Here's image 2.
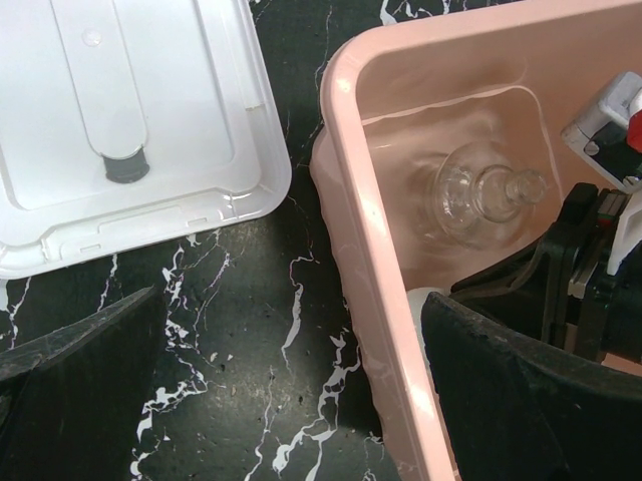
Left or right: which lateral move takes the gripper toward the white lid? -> left
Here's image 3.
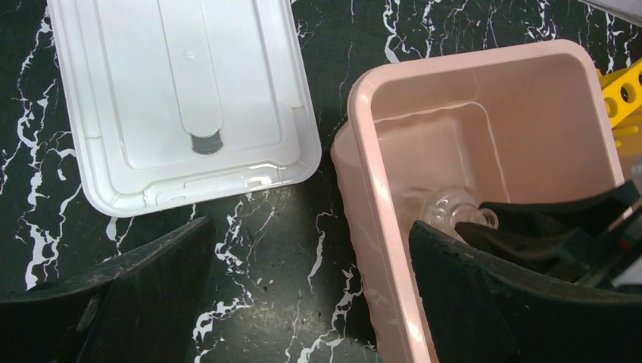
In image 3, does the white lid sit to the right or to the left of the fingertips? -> left
